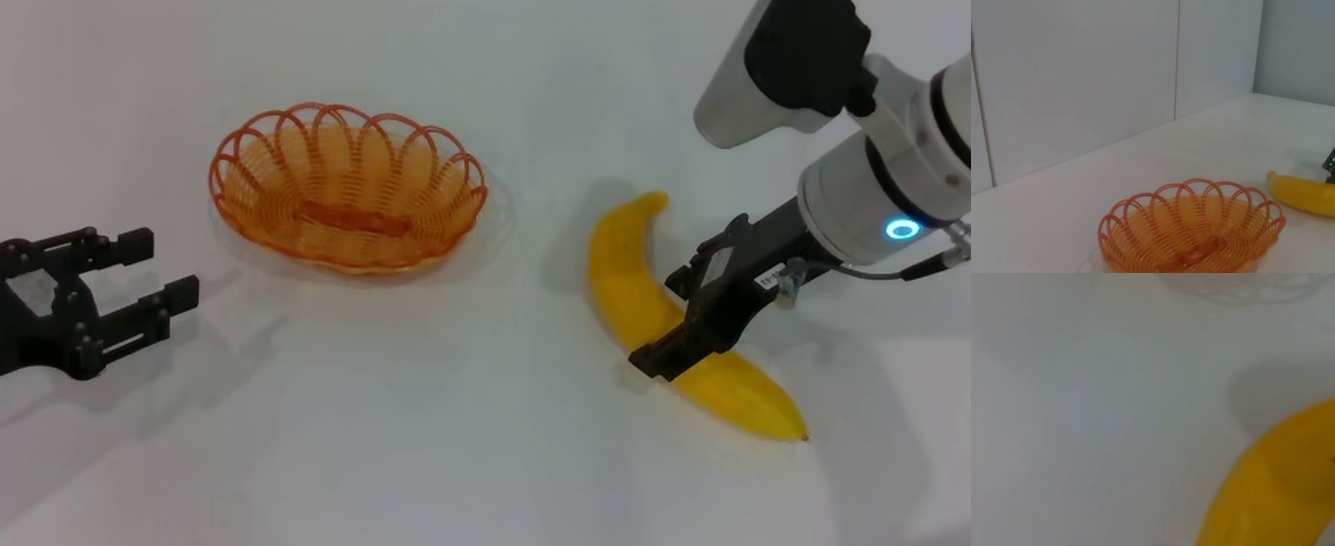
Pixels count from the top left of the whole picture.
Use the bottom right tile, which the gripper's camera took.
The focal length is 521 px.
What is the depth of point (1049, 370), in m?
0.241
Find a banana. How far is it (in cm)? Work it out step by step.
Position in the image: (1296, 478)
Edges: (1269, 432), (1333, 518)
Size in pixels = sqrt((1333 - 1269)^2 + (518 - 432)^2) = 107 px
Physical size: about 3.8 cm
Distance from the camera = focal length * physical size / size in pixels = 521 * 3.8 / 107 = 18.5 cm
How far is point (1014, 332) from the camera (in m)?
0.252
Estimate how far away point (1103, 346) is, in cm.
24.3
